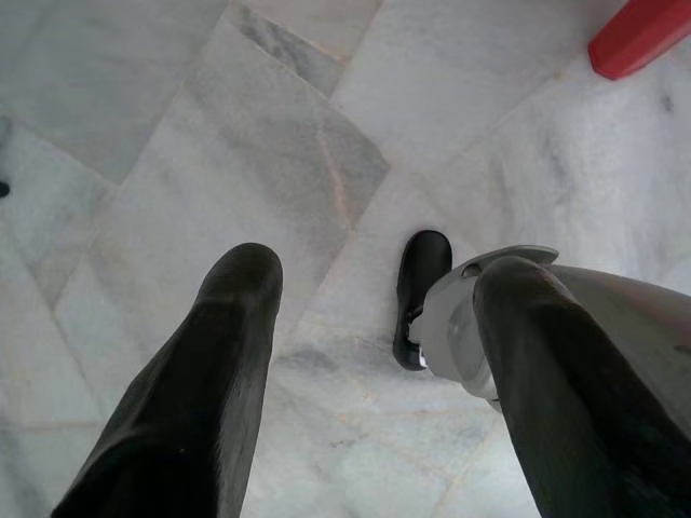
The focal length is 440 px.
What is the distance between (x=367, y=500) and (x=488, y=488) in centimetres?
17.6

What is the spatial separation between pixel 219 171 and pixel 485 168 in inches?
14.97

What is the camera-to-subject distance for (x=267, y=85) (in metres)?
0.627

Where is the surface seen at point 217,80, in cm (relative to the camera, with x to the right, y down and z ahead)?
(-18.7, -26.0, 63.2)

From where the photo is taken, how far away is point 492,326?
9.5cm

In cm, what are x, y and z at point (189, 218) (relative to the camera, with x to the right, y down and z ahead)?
(-23.1, -6.0, 64.2)

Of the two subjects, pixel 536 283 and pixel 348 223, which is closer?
pixel 536 283

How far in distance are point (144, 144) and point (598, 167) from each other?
65.5 cm

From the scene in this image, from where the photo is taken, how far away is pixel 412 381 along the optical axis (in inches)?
24.71

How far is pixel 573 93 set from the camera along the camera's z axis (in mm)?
605

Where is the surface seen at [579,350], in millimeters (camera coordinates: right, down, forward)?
(36, 14, 66)

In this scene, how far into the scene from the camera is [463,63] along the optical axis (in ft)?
1.995

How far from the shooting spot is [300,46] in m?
0.621

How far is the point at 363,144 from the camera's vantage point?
62.0cm

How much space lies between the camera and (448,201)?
617 millimetres

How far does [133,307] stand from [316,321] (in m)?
0.276

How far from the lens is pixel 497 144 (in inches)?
24.07

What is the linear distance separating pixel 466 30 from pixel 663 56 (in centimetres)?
27.3

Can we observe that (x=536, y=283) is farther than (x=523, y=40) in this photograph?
No

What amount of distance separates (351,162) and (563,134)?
29.9 centimetres

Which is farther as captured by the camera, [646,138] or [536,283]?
[646,138]
